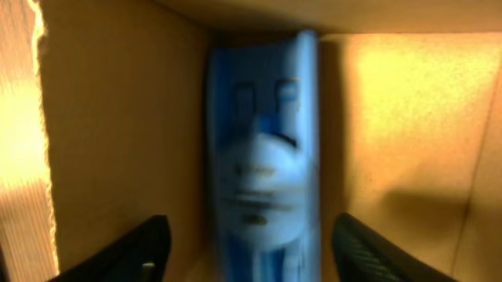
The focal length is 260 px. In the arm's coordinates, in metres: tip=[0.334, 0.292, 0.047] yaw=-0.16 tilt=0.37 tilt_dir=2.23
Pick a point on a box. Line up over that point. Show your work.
Box: pixel (410, 53)
Going straight down, the gripper lands at: (275, 183)
Error right in the picture ≈ 0.062 m
Error up in the picture ≈ 0.070 m
Picture right, in the arm's axes = (cos(yaw), sin(yaw)) = (cos(-0.16), sin(-0.16)) = (0.987, -0.159)
Picture up, in the arm's axes = (-sin(yaw), cos(yaw)) = (0.159, 0.987)
Move = error right * picture right + error up * picture up = 0.062 * (0.987, -0.159) + 0.070 * (0.159, 0.987) = (0.072, 0.059) m
Target = tip + move = (0.334, 0.292) + (0.072, 0.059) = (0.406, 0.351) m
Length of the move = sqrt(0.072^2 + 0.059^2) = 0.093 m
Lined up to begin with (within 0.02 m)? 0.093 >= 0.02, so no
